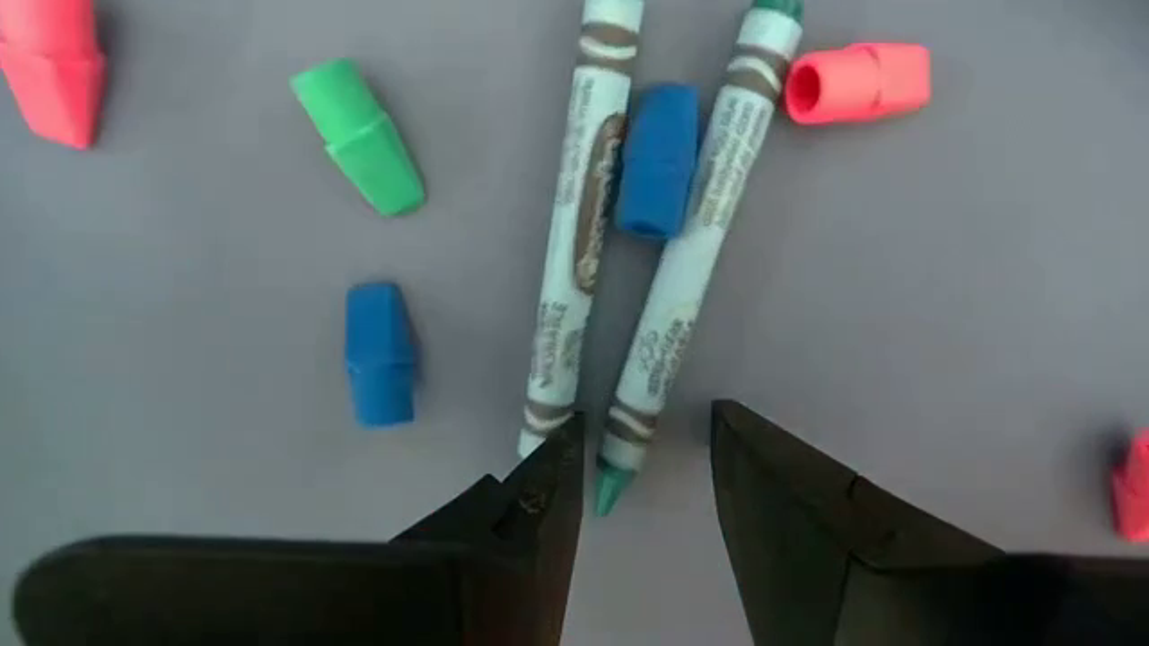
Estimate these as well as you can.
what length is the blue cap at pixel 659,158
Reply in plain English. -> The actual length of the blue cap at pixel 659,158 is close to 2.3 centimetres.
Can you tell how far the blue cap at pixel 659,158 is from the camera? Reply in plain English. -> The z-distance from the camera to the blue cap at pixel 659,158 is 8.6 centimetres.
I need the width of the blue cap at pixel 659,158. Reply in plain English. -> The estimated width of the blue cap at pixel 659,158 is 1.0 centimetres.
